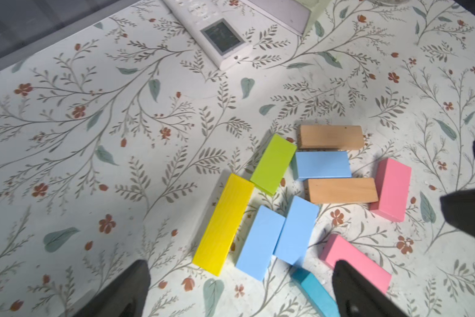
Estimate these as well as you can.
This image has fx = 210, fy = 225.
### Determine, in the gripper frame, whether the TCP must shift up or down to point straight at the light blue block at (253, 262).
Down

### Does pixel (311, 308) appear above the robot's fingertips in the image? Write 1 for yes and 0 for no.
0

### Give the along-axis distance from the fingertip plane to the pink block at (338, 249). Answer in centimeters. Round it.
8cm

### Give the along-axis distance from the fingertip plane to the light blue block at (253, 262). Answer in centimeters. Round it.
7cm

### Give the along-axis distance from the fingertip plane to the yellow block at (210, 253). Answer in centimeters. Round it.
7cm

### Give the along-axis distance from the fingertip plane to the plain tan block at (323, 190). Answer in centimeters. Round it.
12cm

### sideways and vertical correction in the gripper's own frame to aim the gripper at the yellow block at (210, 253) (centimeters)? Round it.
Left: 3cm, then down: 8cm

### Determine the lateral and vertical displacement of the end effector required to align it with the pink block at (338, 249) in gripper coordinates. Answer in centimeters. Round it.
Right: 10cm, then down: 8cm

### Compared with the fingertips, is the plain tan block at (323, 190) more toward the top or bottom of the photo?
Top

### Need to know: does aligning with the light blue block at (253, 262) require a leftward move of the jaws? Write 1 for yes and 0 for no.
0

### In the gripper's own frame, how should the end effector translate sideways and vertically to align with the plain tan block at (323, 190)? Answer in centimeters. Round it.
Right: 9cm, then down: 5cm

